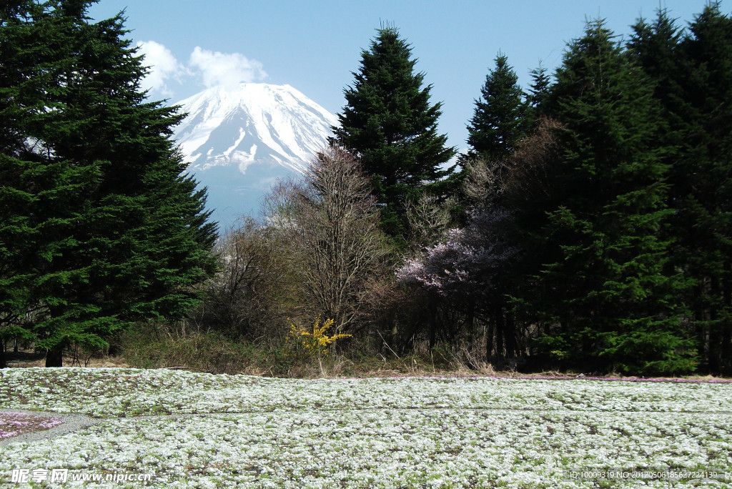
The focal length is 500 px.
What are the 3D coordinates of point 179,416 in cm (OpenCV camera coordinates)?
(-313, 287, 834)

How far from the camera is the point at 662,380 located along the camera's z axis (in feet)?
43.0

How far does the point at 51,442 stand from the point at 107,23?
1847 cm

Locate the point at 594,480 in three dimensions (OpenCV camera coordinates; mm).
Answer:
(2460, 2545, 5371)

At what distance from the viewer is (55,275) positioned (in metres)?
14.5

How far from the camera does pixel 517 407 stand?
9.01 m

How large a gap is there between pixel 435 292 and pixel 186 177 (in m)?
20.6

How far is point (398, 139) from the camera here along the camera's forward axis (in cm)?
2702

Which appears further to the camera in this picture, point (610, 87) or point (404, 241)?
point (404, 241)

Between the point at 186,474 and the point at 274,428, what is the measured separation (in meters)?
2.12

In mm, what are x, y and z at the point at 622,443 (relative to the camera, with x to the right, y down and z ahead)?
(3379, 2625, 6574)

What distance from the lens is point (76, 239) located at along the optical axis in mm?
16109

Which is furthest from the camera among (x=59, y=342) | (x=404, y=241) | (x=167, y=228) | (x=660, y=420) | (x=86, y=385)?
(x=404, y=241)

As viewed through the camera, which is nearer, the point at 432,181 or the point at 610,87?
the point at 610,87

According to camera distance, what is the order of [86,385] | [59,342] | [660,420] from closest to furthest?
[660,420] → [86,385] → [59,342]

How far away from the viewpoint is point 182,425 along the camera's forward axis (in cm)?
762

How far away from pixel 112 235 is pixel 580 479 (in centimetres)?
1662

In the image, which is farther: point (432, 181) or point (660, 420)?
point (432, 181)

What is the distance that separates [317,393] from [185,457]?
4.63 meters

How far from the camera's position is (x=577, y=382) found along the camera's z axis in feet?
41.1

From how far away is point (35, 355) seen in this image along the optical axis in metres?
25.1

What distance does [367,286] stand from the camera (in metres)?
22.8

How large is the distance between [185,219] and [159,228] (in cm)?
283
